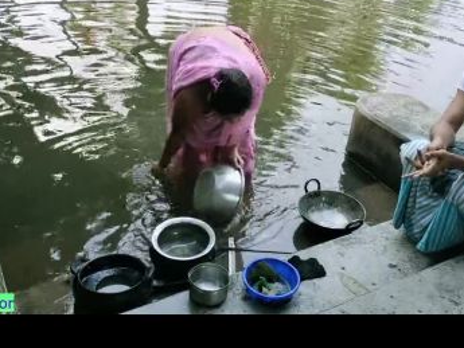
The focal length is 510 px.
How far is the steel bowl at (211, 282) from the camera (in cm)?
296.3
